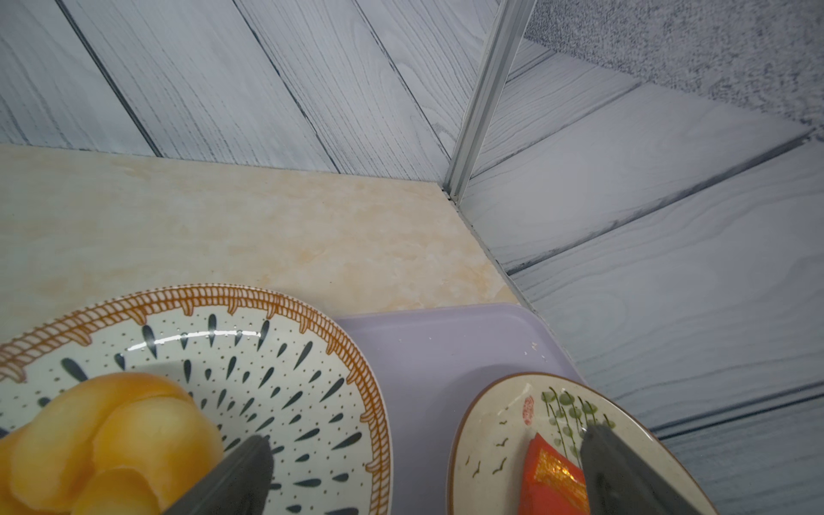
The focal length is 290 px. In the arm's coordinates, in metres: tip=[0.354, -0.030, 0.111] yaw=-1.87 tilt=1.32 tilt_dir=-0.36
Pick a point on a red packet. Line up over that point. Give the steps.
Red packet: at (549, 483)
Going straight down, the gripper lands at: (387, 500)
Gap right in the image ~ 0.098 m
Gap up in the image ~ 0.015 m
Image right, in the arm's axes = (cos(yaw), sin(yaw)) = (cos(-1.87), sin(-1.87)) = (-0.295, -0.956)
Image up, in the arm's axes = (-sin(yaw), cos(yaw)) = (0.956, -0.295)
Move = gap right * image right + gap up * image up = 0.098 * (-0.295, -0.956) + 0.015 * (0.956, -0.295) = (-0.015, -0.098) m
Target = tip + move = (0.354, -0.030) + (-0.015, -0.098) = (0.339, -0.128) m
Length of the move = sqrt((-0.015)**2 + (-0.098)**2) = 0.099 m
Already lined up (within 0.02 m)? 0.099 >= 0.02, so no
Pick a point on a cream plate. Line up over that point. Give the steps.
Cream plate: at (490, 430)
Going straight down, the gripper lands at: (387, 500)
Gap right in the image ~ 0.072 m
Gap up in the image ~ 0.044 m
Image right, in the arm's axes = (cos(yaw), sin(yaw)) = (cos(-1.87), sin(-1.87)) = (-0.295, -0.956)
Image up, in the arm's axes = (-sin(yaw), cos(yaw)) = (0.956, -0.295)
Move = gap right * image right + gap up * image up = 0.072 * (-0.295, -0.956) + 0.044 * (0.956, -0.295) = (0.021, -0.082) m
Target = tip + move = (0.354, -0.030) + (0.021, -0.082) = (0.375, -0.112) m
Length of the move = sqrt(0.021**2 + (-0.082)**2) = 0.085 m
Already lined up (within 0.02 m)? 0.085 >= 0.02, so no
